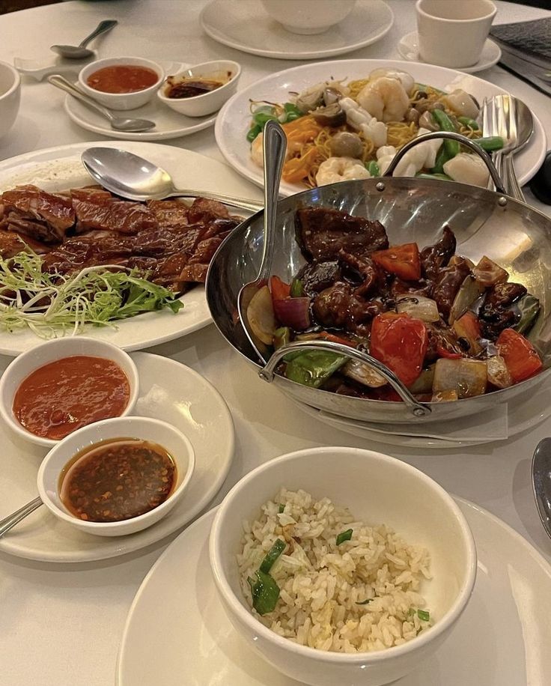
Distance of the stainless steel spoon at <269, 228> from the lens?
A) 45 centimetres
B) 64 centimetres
B) 64 centimetres
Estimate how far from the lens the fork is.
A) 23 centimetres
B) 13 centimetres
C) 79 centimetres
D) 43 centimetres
C) 79 centimetres
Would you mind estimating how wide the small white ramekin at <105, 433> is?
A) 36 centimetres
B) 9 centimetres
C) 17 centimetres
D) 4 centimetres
B) 9 centimetres
